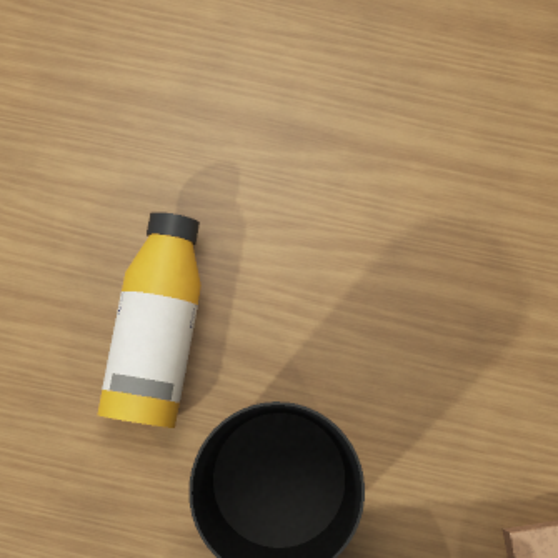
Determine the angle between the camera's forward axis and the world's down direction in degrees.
8 degrees
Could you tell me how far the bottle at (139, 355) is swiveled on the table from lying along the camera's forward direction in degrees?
14 degrees
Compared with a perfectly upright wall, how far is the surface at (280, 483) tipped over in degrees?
90 degrees
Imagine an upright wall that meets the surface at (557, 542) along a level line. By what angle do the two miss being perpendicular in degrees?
0 degrees
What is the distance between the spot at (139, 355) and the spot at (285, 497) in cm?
12 centimeters
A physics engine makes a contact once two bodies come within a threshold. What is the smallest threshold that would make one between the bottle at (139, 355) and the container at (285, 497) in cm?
3 centimeters
